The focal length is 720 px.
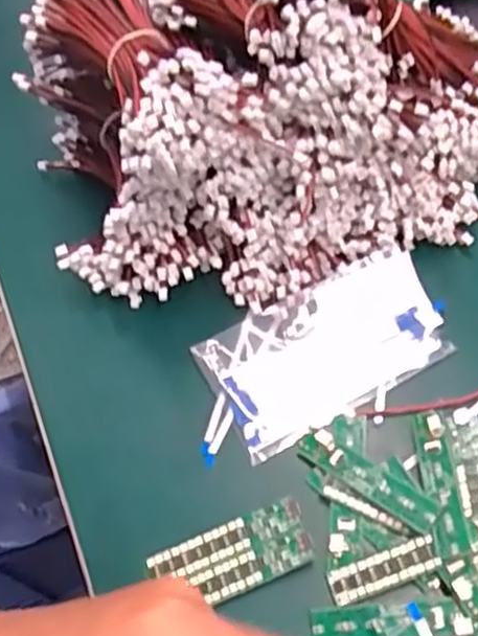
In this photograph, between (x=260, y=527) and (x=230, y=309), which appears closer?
(x=260, y=527)

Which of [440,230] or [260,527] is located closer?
[260,527]

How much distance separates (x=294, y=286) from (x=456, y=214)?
0.375 feet

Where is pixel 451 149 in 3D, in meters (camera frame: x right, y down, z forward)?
(0.135, -0.108, 0.444)

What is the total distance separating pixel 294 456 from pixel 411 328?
10.4 centimetres

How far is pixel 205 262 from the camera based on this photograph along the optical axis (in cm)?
44.8

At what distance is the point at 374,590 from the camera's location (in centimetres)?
35.9

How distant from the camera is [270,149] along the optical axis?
0.394 meters

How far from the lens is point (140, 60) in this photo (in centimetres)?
37.1

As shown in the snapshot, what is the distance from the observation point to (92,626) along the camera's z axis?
24.5 cm

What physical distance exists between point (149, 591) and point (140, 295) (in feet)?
0.760

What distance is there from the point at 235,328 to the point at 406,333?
0.103 metres

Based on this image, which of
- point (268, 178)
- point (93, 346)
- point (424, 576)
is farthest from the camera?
point (93, 346)

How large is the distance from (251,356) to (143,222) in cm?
10.3

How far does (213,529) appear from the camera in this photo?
0.384m

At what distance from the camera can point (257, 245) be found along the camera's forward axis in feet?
1.406

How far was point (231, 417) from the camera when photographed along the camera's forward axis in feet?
1.367

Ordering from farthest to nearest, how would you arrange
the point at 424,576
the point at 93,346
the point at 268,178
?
the point at 93,346, the point at 268,178, the point at 424,576

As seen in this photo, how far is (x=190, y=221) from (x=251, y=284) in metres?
0.055

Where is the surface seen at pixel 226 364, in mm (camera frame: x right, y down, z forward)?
(-7, 27, 433)

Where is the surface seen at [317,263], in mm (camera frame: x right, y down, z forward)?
(50, -35, 451)

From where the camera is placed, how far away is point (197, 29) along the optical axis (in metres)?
0.437

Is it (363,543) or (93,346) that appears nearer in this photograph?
(363,543)
